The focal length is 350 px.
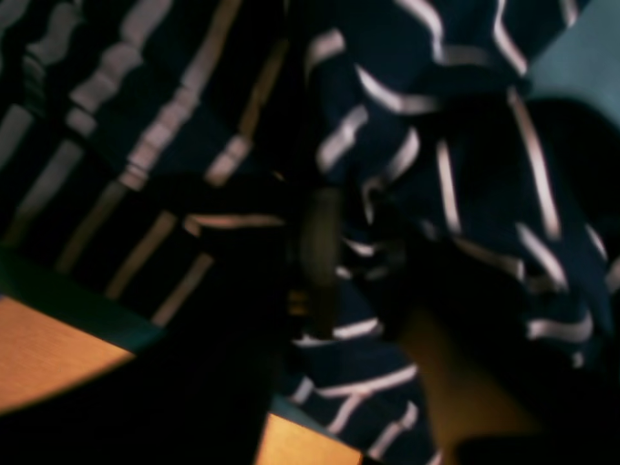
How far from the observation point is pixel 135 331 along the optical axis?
0.647 feet

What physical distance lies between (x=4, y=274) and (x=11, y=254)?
15 millimetres

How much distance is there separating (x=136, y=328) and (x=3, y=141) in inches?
4.05

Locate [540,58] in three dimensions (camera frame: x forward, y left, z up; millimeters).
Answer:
(143, -101, 76)

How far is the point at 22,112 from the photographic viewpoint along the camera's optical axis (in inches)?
6.38

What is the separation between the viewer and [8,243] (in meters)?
0.177

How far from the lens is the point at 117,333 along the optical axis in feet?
0.658

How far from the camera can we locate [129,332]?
198mm

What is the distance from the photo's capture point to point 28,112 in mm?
160

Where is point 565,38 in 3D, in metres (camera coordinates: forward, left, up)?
(0.141, -0.111, 0.085)

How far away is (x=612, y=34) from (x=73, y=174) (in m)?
0.242

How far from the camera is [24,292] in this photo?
0.201 meters

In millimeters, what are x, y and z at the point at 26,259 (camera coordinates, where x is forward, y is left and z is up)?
(187, 135, -13)

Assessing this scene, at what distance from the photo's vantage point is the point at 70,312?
20.1 cm

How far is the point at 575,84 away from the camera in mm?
145
